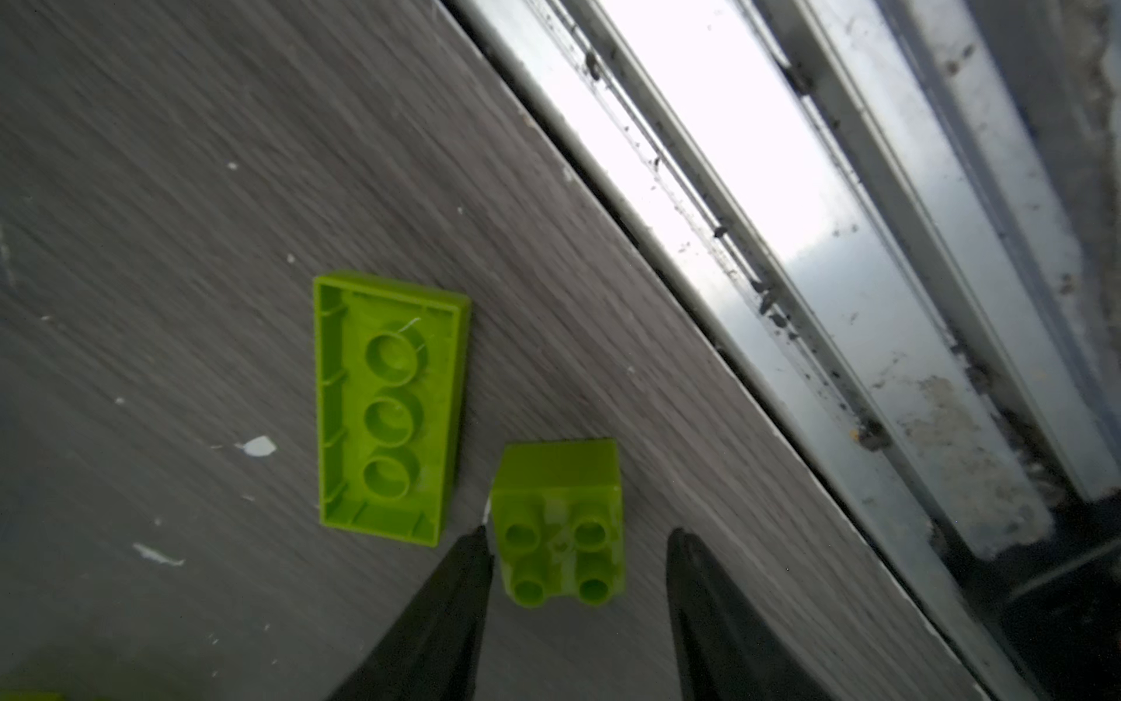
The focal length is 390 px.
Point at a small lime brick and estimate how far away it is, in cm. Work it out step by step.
Position in the image: (559, 523)
Edges: (488, 525), (624, 521)
Size in the image = √((624 - 488)² + (525 - 521)²) = 136 px
True size ≈ 3.2 cm
Distance = focal length · true size / size in the image = 390 · 3.2 / 136 = 9.2 cm
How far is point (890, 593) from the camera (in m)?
0.122
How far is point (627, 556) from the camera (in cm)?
12.0
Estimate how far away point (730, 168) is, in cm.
8.8
